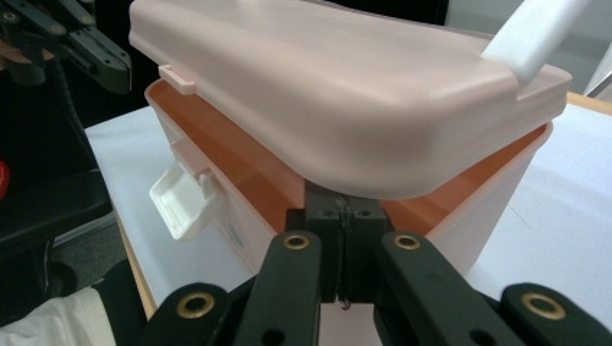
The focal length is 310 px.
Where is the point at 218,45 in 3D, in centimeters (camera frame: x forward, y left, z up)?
(11.6, 3.2, 4.7)

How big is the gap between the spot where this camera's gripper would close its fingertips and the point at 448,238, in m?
0.052

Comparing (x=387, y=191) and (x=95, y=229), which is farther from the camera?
(x=95, y=229)

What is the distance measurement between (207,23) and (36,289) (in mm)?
480

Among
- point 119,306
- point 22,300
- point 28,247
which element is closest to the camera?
point 119,306

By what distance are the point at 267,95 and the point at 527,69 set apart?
7.5 centimetres

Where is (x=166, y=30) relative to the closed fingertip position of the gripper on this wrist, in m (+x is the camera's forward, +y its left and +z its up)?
(0.054, 0.083, 0.082)

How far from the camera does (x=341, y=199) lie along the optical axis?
0.275ft

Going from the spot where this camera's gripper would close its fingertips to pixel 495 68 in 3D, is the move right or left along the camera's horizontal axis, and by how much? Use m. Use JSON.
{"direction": "right", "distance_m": 0.044}

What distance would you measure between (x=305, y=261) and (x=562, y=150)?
1.243 ft

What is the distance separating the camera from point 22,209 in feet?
1.197

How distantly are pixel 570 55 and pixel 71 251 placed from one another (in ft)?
6.948

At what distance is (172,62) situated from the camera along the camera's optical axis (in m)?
0.167

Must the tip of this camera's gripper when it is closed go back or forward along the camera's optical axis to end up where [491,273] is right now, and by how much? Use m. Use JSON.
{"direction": "forward", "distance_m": 0.119}

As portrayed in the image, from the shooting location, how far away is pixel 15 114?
32.06 inches

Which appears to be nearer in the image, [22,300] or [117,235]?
[22,300]

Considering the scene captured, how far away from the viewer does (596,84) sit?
4.554 feet

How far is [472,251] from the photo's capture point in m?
0.204

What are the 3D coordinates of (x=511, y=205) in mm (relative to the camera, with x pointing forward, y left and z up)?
(277, -183, -29)

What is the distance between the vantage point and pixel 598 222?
257 millimetres

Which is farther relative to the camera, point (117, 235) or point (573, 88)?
point (573, 88)

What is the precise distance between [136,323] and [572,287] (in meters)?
0.371

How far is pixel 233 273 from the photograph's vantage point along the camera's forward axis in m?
0.251

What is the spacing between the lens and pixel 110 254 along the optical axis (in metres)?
1.062

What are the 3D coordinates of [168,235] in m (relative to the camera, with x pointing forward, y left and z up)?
(0.285, 0.125, -0.058)

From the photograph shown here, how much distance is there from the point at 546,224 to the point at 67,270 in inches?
48.90

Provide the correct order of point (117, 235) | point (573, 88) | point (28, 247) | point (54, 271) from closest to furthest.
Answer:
point (28, 247) < point (54, 271) < point (117, 235) < point (573, 88)
